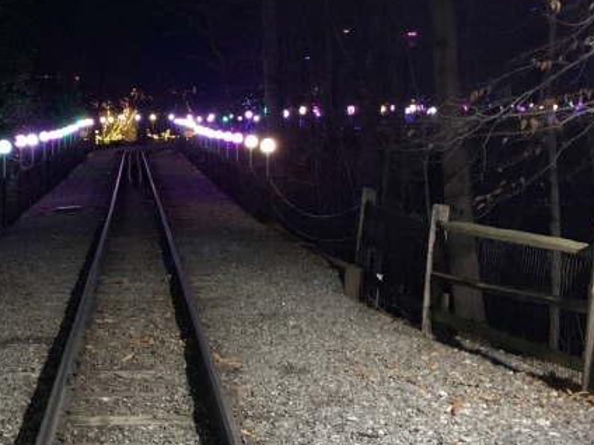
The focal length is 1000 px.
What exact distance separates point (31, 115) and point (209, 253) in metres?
13.8

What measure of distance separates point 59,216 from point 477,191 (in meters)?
12.8

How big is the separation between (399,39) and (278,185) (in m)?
6.27

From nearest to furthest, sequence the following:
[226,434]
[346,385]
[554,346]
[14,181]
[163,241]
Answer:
[226,434] < [346,385] < [554,346] < [163,241] < [14,181]

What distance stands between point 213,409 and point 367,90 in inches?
718

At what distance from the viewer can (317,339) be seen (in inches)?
387

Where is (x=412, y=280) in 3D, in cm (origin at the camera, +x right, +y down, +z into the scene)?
(156, 80, 1433)

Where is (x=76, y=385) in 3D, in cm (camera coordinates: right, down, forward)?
(-172, 128, 764)

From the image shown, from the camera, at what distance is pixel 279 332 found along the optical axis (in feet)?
33.2

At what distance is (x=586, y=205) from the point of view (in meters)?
34.7

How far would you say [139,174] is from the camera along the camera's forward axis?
4293 cm

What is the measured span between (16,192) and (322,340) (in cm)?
1489

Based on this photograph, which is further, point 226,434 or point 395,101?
point 395,101

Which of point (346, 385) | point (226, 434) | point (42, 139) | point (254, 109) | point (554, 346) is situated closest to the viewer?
point (226, 434)

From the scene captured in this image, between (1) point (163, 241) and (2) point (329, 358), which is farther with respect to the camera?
(1) point (163, 241)

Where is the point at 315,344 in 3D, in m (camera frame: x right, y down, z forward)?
(0.16, 1.15, 9.56)

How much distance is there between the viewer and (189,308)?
1053 centimetres

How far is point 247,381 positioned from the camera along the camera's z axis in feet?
26.5

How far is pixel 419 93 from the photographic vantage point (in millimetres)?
28017

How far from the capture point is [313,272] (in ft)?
47.7

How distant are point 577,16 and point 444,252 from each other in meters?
14.7

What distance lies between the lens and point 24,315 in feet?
34.7

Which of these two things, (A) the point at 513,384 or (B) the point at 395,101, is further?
(B) the point at 395,101
